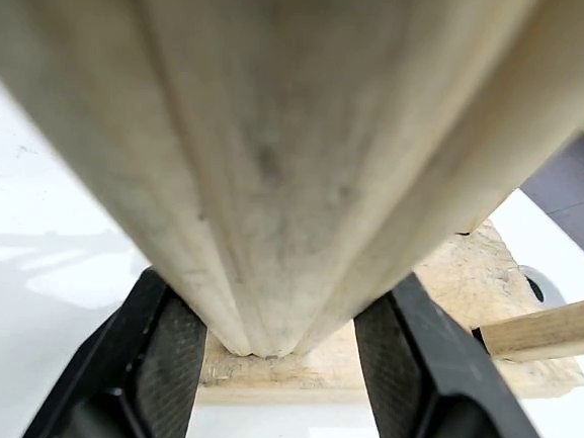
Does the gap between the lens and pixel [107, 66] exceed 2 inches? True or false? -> False
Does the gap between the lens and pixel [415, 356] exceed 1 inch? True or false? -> True
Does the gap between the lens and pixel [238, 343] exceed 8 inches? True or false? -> False
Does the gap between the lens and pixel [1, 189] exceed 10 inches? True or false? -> False
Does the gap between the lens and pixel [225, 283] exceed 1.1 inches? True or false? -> True
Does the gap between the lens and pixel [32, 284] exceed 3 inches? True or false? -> True
